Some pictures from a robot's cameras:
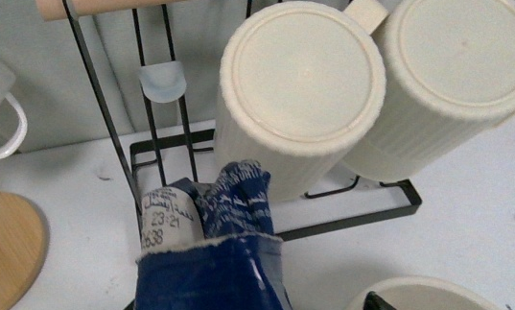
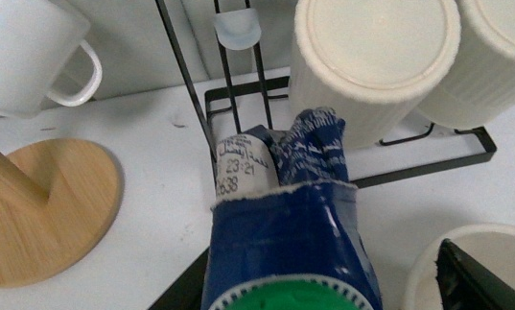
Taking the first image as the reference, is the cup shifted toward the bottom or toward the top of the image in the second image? Toward the top
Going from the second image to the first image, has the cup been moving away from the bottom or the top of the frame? The top
